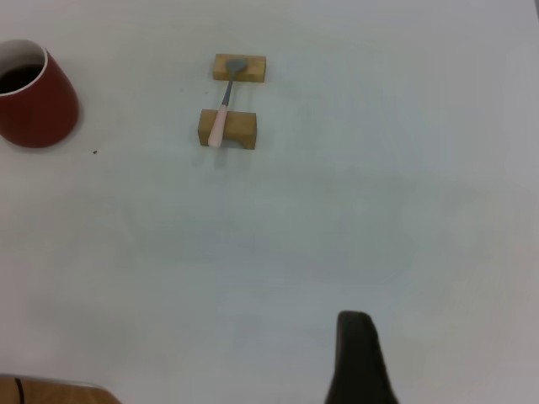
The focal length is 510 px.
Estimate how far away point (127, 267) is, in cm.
49.8
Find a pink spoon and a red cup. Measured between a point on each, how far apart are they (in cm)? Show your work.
Pink spoon: at (221, 114), depth ≈ 55.1 cm
Red cup: at (33, 105), depth ≈ 52.0 cm
Gap in the image plane ≈ 18.7 cm
Depth gap = 55.1 - 52.0 = 3.1 cm
Distance = sqrt(gap in the image plane^2 + depth gap^2) = sqrt(18.7^2 + 3.1^2) = 19.0 cm
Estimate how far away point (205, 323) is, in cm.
47.2
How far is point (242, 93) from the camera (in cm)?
60.2
